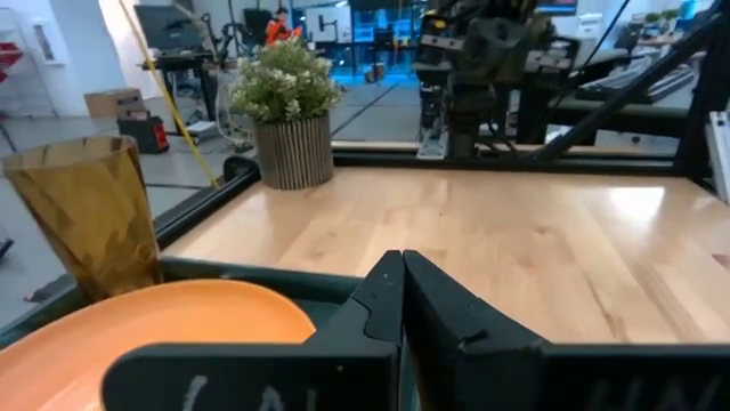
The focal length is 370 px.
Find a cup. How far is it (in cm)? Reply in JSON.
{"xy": [76, 182], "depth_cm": 27.6}
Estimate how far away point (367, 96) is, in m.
5.424
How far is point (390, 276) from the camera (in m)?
0.087
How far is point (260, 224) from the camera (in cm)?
52.6
